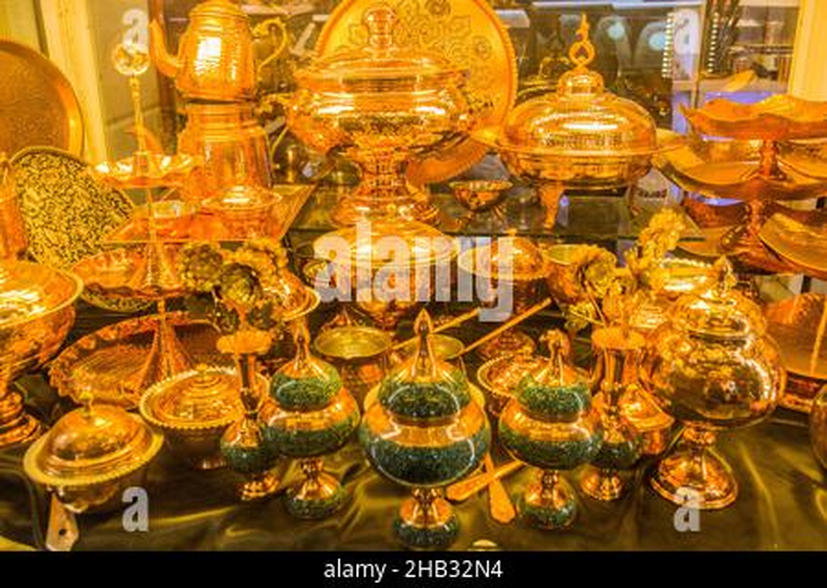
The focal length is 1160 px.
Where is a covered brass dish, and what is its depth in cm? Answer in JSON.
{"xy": [710, 384], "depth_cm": 125.9}
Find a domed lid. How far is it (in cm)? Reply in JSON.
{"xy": [579, 116], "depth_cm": 155.3}
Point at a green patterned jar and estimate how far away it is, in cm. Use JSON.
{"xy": [425, 440], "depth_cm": 119.8}
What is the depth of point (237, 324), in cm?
132.1
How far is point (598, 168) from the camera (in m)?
1.53
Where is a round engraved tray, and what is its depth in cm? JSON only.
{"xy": [125, 357], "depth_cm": 164.5}
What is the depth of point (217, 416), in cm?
136.9
